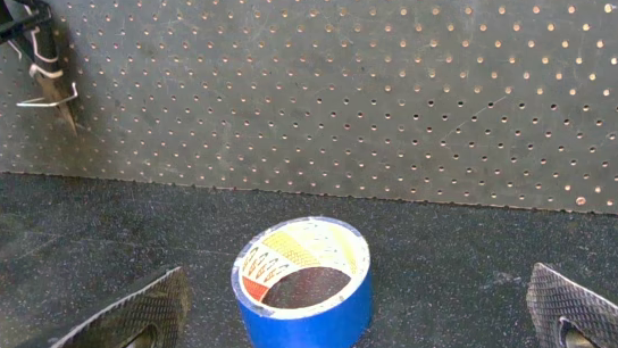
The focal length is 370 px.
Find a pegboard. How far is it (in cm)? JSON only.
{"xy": [494, 79], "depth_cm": 31.2}
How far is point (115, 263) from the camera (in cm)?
32.4
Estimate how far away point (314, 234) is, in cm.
28.7
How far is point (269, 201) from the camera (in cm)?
39.0
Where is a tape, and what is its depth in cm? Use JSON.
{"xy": [300, 272], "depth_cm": 30.3}
